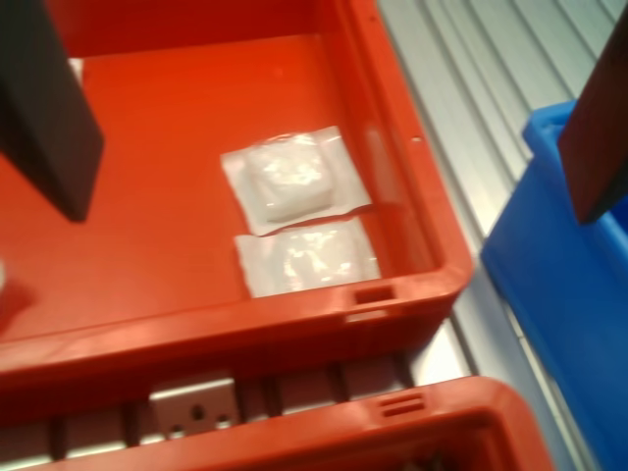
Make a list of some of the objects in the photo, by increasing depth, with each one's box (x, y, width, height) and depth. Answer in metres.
red plastic bin: [33, 377, 520, 94]; 0.278 m
metal bracket: [150, 372, 90, 67]; 0.308 m
blue plastic bin: [482, 102, 146, 369]; 0.320 m
white plastic packet: [236, 218, 144, 79]; 0.359 m
red plastic bin: [0, 0, 472, 422]; 0.369 m
white plastic packet: [222, 127, 149, 109]; 0.389 m

